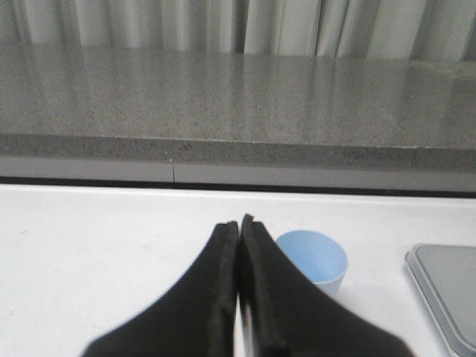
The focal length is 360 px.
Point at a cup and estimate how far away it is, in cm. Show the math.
Position in the image: (315, 257)
Endpoints: (292, 230), (342, 280)
Size in the image = sqrt((342 - 292)**2 + (280 - 230)**2) = 71 px
Real size ~ 7.6 cm
Depth = focal length * real size / size in the image = 360 * 7.6 / 71 = 38.5 cm
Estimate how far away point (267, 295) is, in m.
0.07
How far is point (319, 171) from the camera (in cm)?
60.3
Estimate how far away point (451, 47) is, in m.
1.12
